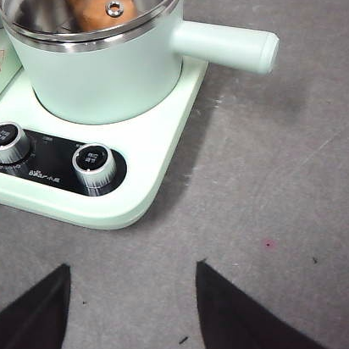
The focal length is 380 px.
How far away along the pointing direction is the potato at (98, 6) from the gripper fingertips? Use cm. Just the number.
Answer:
24.4
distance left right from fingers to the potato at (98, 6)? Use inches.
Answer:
1.0 to the left
